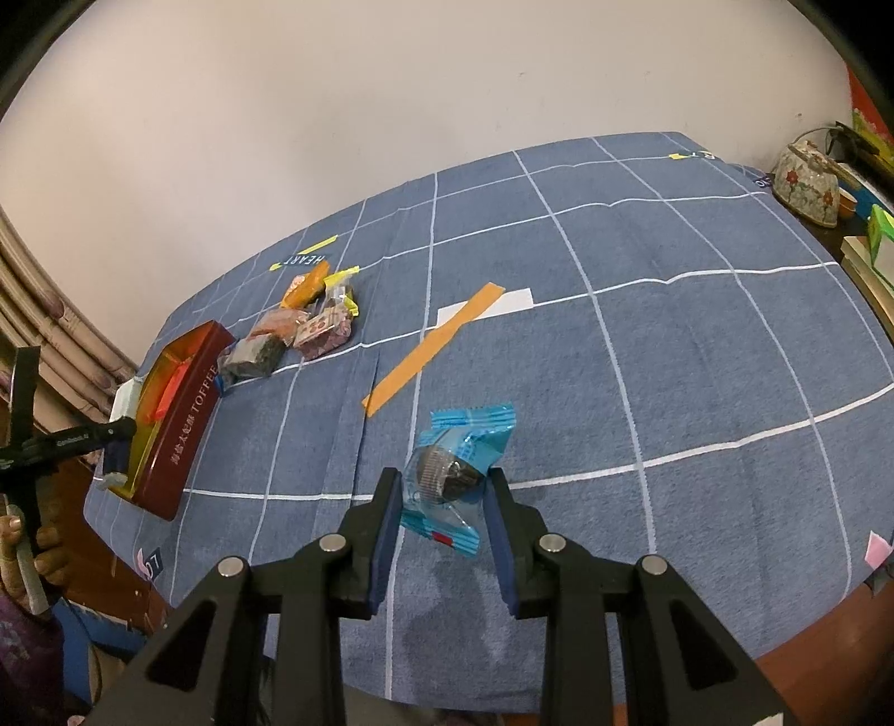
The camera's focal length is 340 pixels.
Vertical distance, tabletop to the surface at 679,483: 0 mm
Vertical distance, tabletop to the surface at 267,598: 108 mm
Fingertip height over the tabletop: 49 mm
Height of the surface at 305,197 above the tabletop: 55 mm
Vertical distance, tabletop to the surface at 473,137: 41 mm
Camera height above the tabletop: 167 mm
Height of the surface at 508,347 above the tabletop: 0 mm
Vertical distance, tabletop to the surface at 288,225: 23 mm
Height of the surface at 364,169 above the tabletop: 53 mm
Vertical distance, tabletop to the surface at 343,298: 17 mm
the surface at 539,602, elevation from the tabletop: 85 mm
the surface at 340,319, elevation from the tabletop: 18 mm
